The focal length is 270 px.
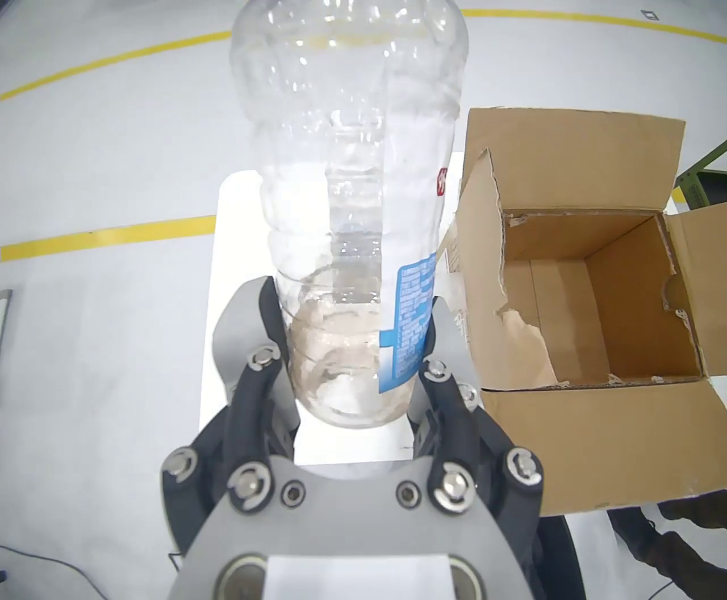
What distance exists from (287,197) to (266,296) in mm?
45

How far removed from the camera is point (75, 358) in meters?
1.109

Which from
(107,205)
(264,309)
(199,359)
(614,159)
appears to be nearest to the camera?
(264,309)

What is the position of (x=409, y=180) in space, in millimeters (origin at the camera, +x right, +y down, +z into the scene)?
(16, -35, 77)

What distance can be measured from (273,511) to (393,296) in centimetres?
6.5

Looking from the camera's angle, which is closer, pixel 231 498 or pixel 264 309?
pixel 231 498

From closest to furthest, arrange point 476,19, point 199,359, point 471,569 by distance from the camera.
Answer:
1. point 471,569
2. point 199,359
3. point 476,19

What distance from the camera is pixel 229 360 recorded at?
9.4 centimetres

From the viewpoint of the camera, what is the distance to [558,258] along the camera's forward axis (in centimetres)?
49.7

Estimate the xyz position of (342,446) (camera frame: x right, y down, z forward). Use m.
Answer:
(-0.018, 0.238, 0.443)

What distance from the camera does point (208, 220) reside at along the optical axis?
1.260m

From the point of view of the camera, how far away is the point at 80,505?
37.46 inches

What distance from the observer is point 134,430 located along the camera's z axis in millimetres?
1026

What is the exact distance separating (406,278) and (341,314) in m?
0.025

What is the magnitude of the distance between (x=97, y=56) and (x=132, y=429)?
7.993ft

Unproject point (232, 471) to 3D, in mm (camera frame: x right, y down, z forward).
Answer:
(-28, 39, 62)

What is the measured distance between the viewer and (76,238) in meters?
1.267

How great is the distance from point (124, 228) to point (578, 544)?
204.8cm

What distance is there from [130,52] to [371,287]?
269.7 cm

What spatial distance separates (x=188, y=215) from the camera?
1.273m

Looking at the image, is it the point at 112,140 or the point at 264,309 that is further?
the point at 112,140

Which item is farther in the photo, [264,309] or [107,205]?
[107,205]

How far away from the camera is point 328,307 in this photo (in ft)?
0.307
